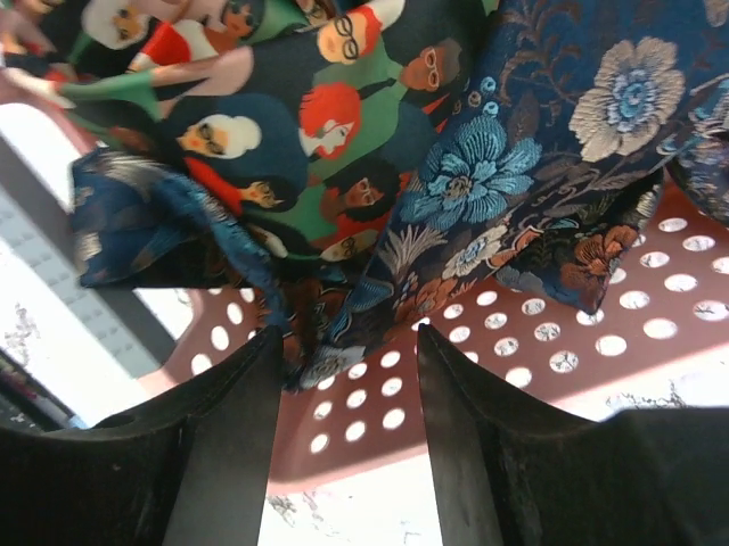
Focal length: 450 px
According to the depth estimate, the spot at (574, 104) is 10.8 centimeters from the camera.
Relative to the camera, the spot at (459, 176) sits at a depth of 11.5 centimeters.
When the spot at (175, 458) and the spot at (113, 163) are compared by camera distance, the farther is the spot at (113, 163).
